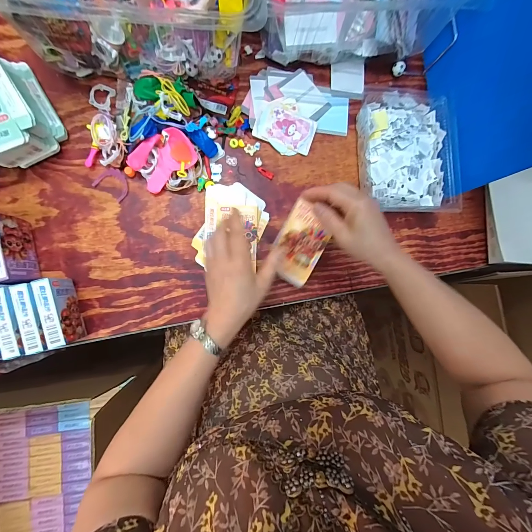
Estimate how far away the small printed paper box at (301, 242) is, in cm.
41.3
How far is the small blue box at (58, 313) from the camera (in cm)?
39.1
